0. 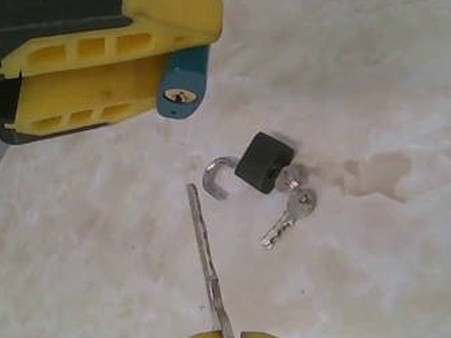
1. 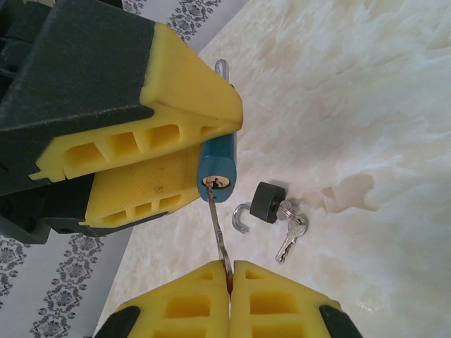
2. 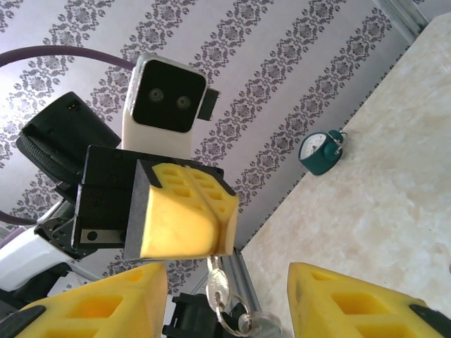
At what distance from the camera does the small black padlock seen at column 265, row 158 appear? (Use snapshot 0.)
around 318 millimeters
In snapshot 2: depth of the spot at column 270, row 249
around 605 millimeters
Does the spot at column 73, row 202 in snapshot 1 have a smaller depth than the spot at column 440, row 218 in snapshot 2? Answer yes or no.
yes
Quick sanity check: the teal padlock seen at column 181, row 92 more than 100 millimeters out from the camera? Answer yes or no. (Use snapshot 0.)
yes
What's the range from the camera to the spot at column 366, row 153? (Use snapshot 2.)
around 529 millimeters
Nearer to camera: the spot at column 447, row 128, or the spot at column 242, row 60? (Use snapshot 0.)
the spot at column 447, row 128
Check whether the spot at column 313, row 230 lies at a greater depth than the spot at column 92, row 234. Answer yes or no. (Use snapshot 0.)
no
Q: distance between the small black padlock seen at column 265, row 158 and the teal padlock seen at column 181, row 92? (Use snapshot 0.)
around 153 millimeters
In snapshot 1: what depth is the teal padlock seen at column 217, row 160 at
around 94 millimeters
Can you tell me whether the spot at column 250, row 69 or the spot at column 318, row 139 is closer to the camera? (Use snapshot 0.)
the spot at column 318, row 139
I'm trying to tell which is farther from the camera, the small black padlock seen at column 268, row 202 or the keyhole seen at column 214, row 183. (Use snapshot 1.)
the small black padlock
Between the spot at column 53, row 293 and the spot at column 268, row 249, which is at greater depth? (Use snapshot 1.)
the spot at column 53, row 293
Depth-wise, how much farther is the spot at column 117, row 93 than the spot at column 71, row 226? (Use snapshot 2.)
around 370 millimeters
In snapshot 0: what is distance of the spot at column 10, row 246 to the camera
around 525 millimeters
